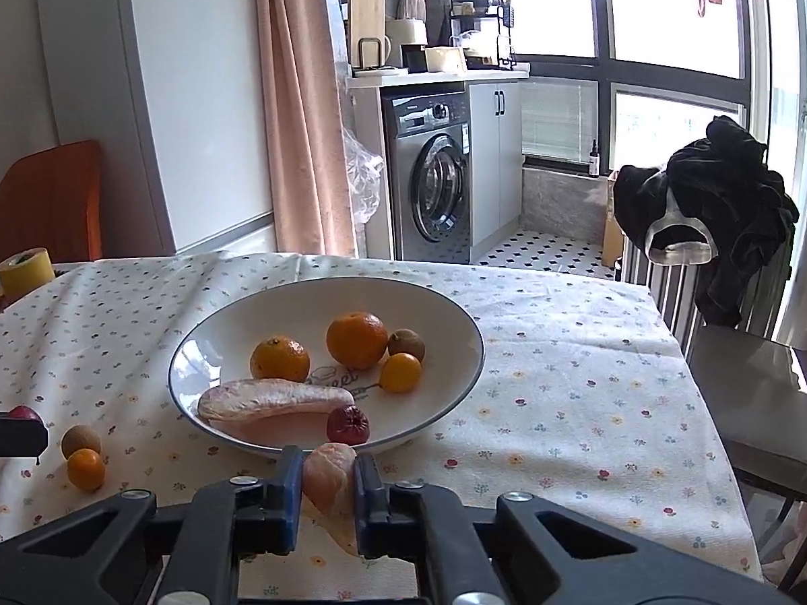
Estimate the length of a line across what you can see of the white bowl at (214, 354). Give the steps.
Real size ≈ 20.2 cm
Edges: (169, 370), (483, 360)
Apparent size = √((483 − 169)² + (370 − 360)²) = 314 px
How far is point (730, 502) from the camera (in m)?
0.21
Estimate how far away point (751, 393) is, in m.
0.69
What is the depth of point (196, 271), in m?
0.59
